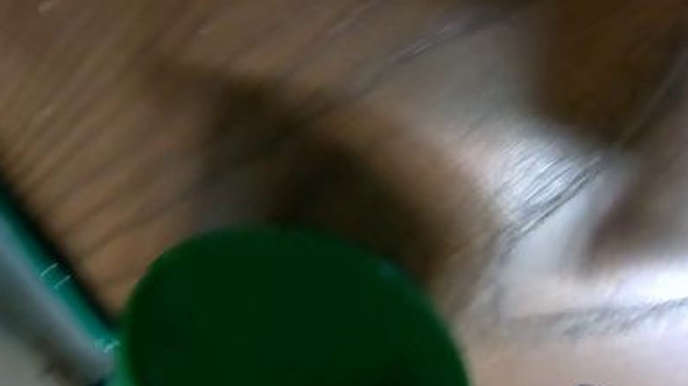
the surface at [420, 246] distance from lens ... 12.4 cm
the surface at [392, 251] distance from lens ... 12.7 cm
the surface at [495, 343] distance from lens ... 13.0 cm
